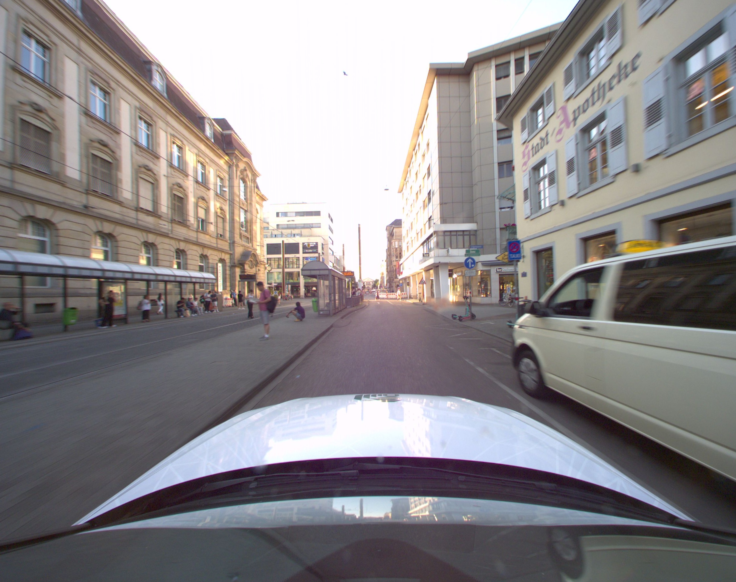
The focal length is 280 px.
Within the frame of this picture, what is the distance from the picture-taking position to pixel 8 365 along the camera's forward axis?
5.86 m

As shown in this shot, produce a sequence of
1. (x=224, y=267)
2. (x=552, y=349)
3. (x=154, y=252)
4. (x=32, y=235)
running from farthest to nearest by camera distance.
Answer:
(x=224, y=267) > (x=154, y=252) > (x=32, y=235) > (x=552, y=349)

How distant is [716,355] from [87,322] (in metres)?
22.2

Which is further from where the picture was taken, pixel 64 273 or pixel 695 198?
pixel 64 273

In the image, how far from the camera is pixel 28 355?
7.05 meters

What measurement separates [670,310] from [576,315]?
111cm

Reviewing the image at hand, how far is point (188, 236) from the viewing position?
2542cm

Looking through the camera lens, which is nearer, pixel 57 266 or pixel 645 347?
pixel 645 347

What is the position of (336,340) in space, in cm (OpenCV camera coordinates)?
(-112, 155, 849)

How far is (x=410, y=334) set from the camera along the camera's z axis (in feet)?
31.8

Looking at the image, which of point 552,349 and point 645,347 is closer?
point 645,347

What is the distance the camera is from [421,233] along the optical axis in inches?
1604

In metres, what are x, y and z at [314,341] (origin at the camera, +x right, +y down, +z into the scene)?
(-1.75, 1.52, 8.20)

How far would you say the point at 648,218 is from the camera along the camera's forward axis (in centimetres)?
719

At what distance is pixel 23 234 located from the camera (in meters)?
13.7

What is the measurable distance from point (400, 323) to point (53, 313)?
1791cm

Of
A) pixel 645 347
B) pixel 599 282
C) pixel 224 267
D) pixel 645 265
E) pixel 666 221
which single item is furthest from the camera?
pixel 224 267

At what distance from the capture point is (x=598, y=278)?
117 inches

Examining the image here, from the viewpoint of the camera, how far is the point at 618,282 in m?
2.74

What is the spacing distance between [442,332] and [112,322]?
14920mm

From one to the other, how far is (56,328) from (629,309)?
19843 mm

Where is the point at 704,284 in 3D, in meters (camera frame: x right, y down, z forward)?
(2.46, -0.04, 2.05)

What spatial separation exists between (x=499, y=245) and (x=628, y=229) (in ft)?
64.4
